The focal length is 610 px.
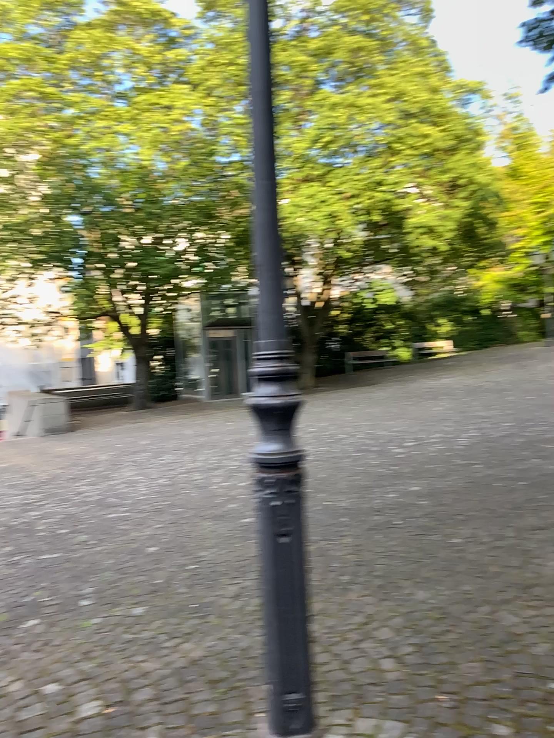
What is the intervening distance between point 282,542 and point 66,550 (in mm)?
1600

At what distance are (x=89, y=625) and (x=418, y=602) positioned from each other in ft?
5.73

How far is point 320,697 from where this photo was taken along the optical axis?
7.64 ft

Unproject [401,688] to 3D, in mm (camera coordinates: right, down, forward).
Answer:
(482, 1264, 2361)

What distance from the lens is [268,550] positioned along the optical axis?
4.23m

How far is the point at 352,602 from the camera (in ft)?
10.5

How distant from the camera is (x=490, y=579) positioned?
10.8 feet

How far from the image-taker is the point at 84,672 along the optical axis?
9.25 ft

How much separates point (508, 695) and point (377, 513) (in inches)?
94.4

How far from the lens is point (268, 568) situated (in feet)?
12.7

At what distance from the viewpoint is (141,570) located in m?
4.00

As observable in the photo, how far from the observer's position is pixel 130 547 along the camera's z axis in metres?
4.48

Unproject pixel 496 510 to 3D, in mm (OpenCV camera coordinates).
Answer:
(1572, 1066, 4371)

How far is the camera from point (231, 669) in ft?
8.65

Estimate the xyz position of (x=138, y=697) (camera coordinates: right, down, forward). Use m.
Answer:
(-0.57, 1.40, 2.55)
